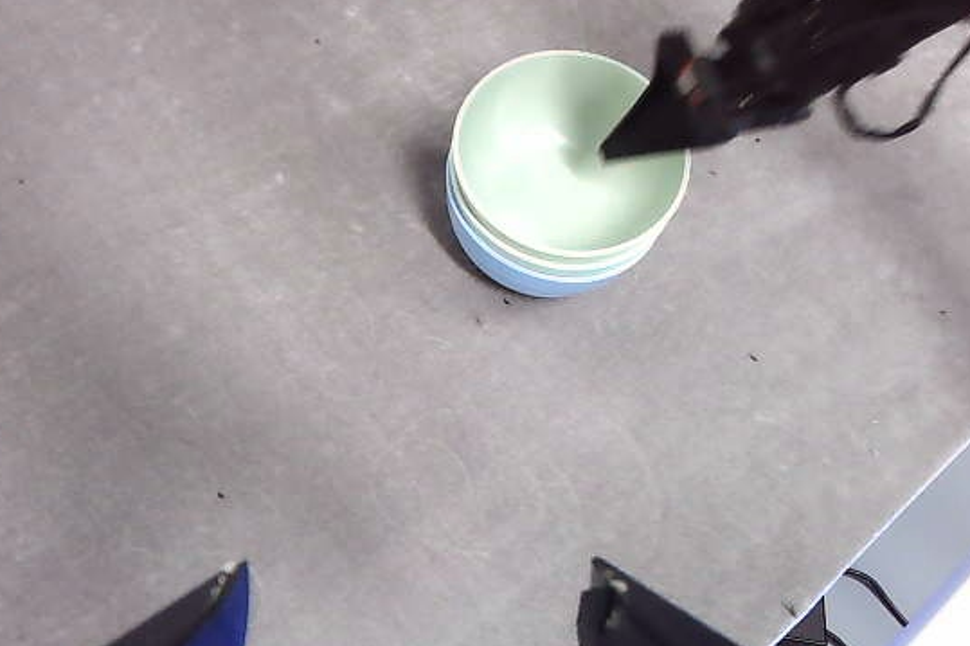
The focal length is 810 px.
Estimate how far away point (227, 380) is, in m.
0.485
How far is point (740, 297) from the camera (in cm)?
56.4
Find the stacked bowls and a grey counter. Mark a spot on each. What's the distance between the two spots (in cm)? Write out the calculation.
Stacked bowls: at (556, 179), depth ≈ 54.4 cm
Grey counter: at (153, 315), depth ≈ 49.5 cm
Gap in the image plane ≈ 27.0 cm
Depth gap = 54.4 - 49.5 = 4.9 cm
Distance = √(gap in the image plane² + depth gap²) = √(27.0² + 4.9²) = 27.4 cm
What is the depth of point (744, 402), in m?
0.530
